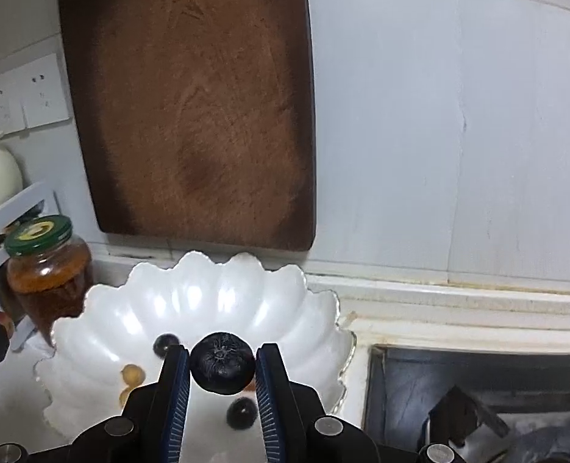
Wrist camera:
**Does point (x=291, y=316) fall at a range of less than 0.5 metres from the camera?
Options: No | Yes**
Yes

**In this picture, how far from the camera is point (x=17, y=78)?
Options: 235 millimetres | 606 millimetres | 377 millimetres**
377 millimetres

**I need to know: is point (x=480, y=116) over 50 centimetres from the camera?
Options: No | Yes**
No

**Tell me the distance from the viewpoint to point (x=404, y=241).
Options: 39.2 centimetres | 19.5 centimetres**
39.2 centimetres

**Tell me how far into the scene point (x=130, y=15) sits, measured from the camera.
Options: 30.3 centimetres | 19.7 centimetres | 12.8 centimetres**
30.3 centimetres

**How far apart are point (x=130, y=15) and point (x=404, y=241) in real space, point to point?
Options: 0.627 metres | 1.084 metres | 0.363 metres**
0.363 metres

